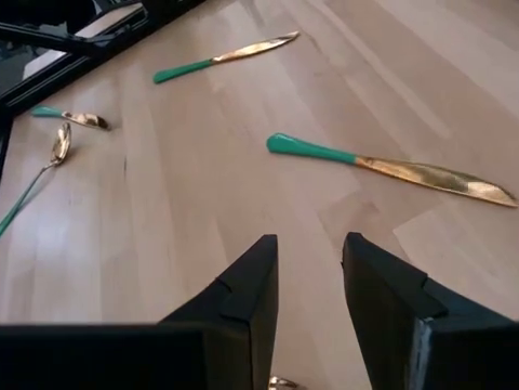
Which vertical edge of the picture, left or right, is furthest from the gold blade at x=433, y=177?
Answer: left
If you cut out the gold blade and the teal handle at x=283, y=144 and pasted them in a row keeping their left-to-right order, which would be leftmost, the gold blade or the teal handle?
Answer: the teal handle
